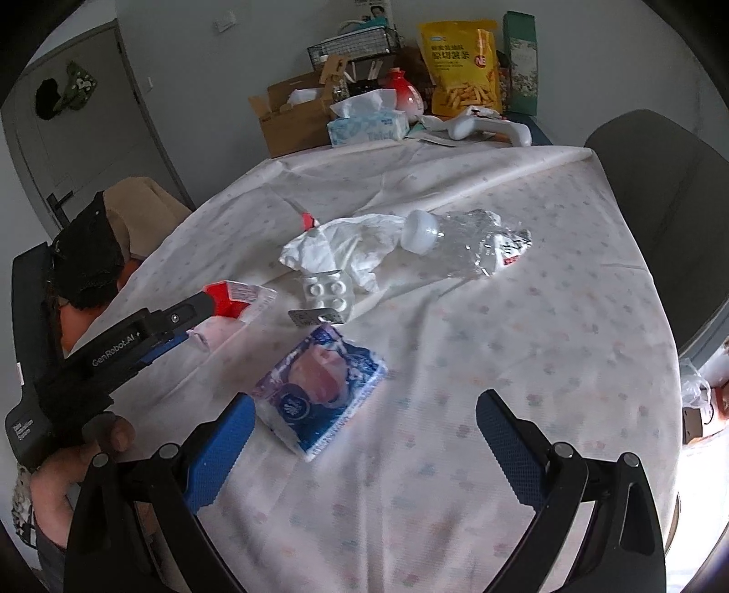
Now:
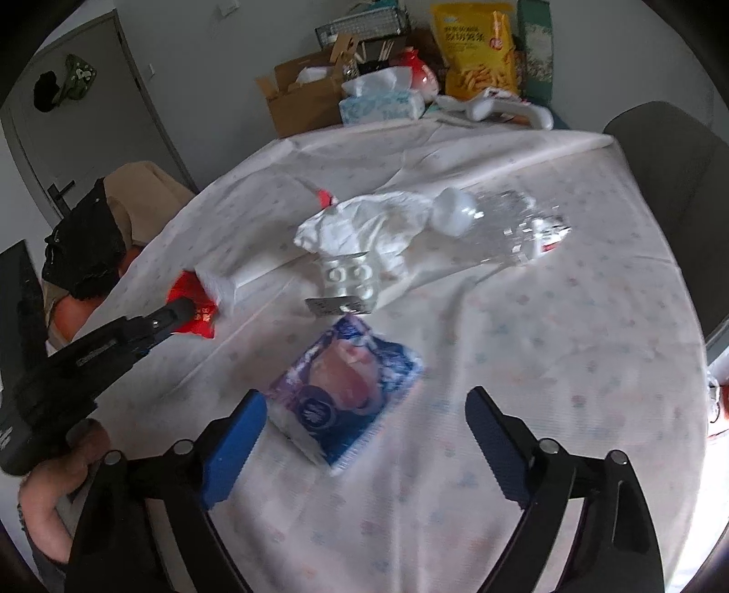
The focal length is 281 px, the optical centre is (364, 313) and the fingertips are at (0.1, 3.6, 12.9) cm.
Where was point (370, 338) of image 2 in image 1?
[341, 343]
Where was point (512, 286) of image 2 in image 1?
[475, 297]
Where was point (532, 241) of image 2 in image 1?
[494, 255]
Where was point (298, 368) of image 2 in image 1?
[280, 369]
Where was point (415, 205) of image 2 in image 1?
[388, 226]
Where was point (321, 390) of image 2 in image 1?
[298, 387]
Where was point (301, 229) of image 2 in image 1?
[286, 249]
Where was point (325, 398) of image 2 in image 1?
[302, 394]
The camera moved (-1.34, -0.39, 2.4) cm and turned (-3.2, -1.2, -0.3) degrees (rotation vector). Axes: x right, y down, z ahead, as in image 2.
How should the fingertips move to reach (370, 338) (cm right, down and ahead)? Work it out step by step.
In image 1: (341, 343)
Lens distortion: small
Without the rotation = (341, 343) rotated by (3.2, 1.2, 0.3) degrees = (347, 327)
Shift in x = 347 - 370 = -23 px
Pixels from centre = 347 - 364 = -17 px
Depth = (focal length × move right - pixels from centre × move ahead) / shift = (281 × (-1.34) - (-17) × 2.4) / (-23) = (-376.54 - (-40.8)) / (-23) = -335.74 / (-23) = 14.6 cm
Right of the camera = (x - centre x) × depth / focal length = (370 - 364) × 14.6 / 281 = 0.3 cm
Down from the camera = (y - centre y) × depth / focal length = (338 - 313) × 14.6 / 281 = 1.3 cm
From the fingertips = (right, down, depth) - fingertips = (0.3, 1.3, 14.6) - (0.1, 3.6, 12.9) = (0.2, -2.3, 1.7) cm
Between the fingers? no
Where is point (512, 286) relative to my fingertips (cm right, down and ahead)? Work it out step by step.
In image 1: (475, 297)
Lens distortion: too large to triangulate
Depth by eye ≈ 16.7 cm
Right of the camera ≈ 9.8 cm
Down from the camera ≈ -1.8 cm
From the fingertips = (right, down, depth) - fingertips = (9.8, -1.8, 16.7) - (0.1, 3.6, 12.9) = (9.7, -5.4, 3.8) cm
Between the fingers? no
